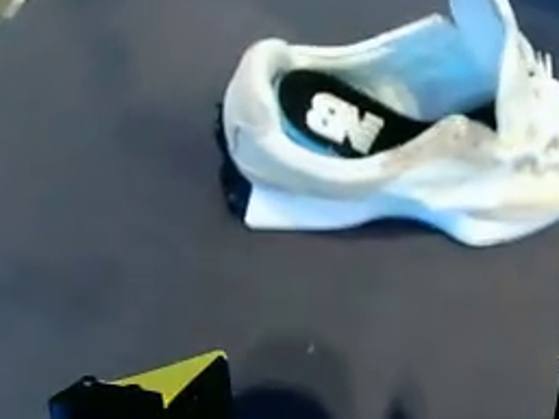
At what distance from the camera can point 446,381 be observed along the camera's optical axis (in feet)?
0.888

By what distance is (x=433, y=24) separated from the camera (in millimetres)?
233

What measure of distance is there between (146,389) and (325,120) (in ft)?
0.628

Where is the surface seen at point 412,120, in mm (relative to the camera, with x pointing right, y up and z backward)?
(86, 59, -290)

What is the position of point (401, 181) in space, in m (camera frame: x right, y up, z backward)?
(0.064, 0.015, -0.237)

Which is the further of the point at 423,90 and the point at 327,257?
the point at 327,257

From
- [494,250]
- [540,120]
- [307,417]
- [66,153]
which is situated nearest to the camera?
[540,120]

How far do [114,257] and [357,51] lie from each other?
0.214 meters

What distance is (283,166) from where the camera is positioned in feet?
0.790

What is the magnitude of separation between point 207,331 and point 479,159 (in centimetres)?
19.8

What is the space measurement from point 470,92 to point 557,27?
0.729ft

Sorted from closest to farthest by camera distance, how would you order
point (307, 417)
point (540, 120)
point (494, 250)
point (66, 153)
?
point (540, 120) < point (307, 417) < point (494, 250) < point (66, 153)

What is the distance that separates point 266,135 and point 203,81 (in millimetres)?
151

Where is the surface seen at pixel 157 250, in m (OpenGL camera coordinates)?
(-0.086, -0.028, -0.312)

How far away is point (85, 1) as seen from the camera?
402mm

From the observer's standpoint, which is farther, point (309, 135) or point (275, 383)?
point (275, 383)

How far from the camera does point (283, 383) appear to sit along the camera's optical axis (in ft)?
0.912

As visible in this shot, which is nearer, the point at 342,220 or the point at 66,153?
the point at 342,220

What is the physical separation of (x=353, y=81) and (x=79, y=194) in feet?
0.716

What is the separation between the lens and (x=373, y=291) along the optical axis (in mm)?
294

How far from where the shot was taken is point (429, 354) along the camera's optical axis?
27.8 centimetres

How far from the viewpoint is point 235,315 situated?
29.4 centimetres

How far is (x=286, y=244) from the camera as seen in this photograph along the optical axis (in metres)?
0.309
